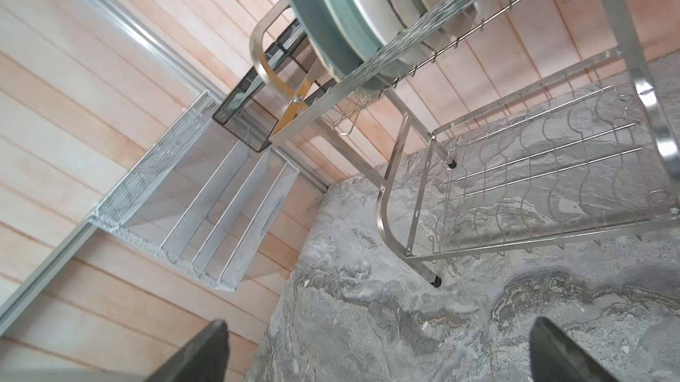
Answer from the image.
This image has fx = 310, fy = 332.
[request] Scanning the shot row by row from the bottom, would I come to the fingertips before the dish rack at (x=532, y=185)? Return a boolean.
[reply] True.
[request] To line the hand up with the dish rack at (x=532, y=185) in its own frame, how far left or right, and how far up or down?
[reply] 0.228 metres right / 0.154 metres down.
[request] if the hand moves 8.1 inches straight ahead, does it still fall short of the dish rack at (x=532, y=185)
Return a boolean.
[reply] True
